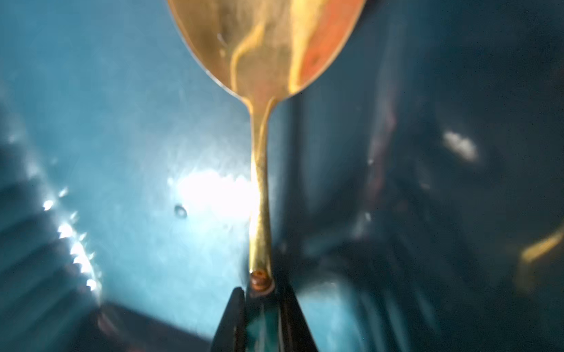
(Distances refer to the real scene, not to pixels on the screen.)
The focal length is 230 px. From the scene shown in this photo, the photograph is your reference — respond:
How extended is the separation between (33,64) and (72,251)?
0.311 ft

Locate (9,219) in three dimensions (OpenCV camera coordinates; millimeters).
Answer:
(-126, 19, 95)

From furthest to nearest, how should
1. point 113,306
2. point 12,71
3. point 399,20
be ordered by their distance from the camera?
point 113,306
point 12,71
point 399,20

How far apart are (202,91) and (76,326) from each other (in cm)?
16.2

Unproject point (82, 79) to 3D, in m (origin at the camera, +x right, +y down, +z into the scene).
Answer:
(-0.068, -0.031, 0.072)

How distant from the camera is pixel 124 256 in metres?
0.11

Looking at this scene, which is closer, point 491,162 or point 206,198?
point 491,162

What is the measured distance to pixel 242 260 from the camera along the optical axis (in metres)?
0.10

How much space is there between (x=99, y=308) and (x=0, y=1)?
0.15m

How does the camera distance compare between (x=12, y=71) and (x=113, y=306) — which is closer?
(x=12, y=71)

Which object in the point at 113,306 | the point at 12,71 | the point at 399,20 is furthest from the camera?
the point at 113,306

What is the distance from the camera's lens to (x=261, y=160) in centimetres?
7.0

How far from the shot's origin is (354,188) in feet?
0.25

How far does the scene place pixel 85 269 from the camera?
0.410ft

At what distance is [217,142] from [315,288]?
0.07 m

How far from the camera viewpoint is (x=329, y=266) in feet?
0.30

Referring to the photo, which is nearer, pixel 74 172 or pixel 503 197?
pixel 503 197

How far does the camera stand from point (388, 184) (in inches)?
2.89

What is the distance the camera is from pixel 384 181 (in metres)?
0.07

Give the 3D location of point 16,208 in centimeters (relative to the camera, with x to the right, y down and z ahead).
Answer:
(-12.4, 1.4, 9.6)

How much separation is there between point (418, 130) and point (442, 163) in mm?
12

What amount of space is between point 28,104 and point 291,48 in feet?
0.34

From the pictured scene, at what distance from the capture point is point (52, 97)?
0.08 metres
